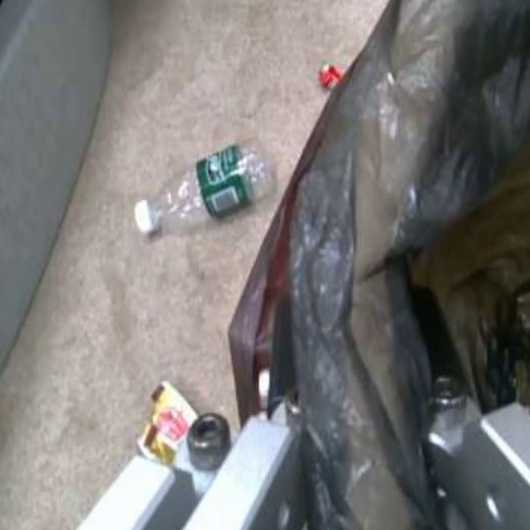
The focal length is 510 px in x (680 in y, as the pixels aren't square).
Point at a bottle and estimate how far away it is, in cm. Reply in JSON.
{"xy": [232, 179], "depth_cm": 67.0}
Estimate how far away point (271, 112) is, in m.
0.78
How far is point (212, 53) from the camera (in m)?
0.88
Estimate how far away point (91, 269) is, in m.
0.71
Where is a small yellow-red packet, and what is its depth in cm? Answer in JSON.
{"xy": [174, 415], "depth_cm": 55.8}
